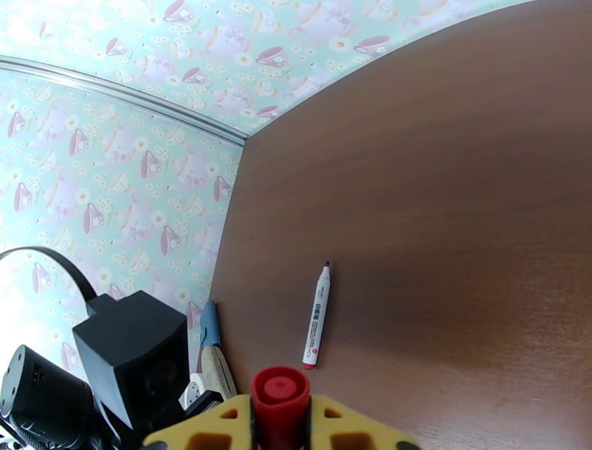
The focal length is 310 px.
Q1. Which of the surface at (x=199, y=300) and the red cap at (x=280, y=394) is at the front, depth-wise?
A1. the red cap at (x=280, y=394)

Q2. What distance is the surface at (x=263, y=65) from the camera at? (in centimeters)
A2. 51.5 cm

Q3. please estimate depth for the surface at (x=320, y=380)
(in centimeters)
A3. 34.3 cm

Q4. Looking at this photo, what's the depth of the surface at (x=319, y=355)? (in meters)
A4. 0.356 m

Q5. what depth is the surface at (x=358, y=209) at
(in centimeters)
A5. 36.7 cm

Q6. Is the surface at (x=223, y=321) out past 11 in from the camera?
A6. yes

